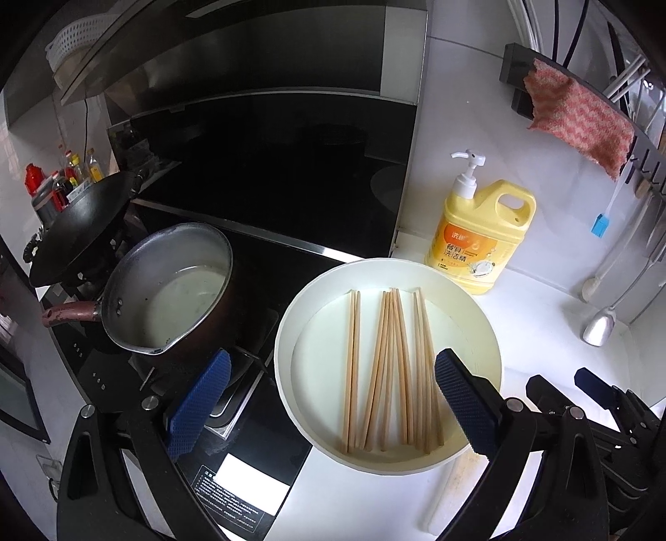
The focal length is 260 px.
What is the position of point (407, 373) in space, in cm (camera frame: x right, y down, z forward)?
(9.7, 12.5, 31.1)

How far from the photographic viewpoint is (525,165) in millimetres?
292

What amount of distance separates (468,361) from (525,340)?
162 mm

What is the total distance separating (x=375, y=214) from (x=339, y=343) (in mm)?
203

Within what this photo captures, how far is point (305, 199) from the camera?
16.63 inches

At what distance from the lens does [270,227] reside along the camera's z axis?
50.7cm

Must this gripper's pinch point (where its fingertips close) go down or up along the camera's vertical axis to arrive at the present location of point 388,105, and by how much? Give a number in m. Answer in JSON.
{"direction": "up", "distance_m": 0.249}

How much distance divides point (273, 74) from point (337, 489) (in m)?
0.56

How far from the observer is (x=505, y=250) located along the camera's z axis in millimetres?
329

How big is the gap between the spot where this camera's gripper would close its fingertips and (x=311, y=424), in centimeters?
20.0

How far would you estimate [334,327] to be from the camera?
14.18 inches

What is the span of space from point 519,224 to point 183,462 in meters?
0.58

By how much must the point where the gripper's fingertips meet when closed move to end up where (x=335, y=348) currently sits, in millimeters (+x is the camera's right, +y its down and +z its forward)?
(3, 60, 208)

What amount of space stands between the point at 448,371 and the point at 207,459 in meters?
0.33

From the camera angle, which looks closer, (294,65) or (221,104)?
(294,65)

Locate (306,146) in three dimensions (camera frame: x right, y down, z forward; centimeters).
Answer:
(-4.0, -19.8, 34.6)

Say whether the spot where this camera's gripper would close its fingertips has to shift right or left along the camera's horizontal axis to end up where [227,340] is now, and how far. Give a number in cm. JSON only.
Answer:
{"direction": "left", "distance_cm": 12.6}

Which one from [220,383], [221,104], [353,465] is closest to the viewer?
[220,383]

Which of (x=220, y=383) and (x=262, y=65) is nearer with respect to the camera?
(x=220, y=383)

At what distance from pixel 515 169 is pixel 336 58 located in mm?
314

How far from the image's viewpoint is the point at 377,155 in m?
0.32

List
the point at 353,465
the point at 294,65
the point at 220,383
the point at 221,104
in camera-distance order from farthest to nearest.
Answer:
the point at 221,104
the point at 294,65
the point at 353,465
the point at 220,383

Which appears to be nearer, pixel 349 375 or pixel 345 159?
pixel 349 375

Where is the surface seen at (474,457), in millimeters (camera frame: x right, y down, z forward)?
(189, 241, 240)

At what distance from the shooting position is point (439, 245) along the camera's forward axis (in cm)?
37.7

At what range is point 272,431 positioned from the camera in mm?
282

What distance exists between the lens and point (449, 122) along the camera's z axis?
12.08 inches
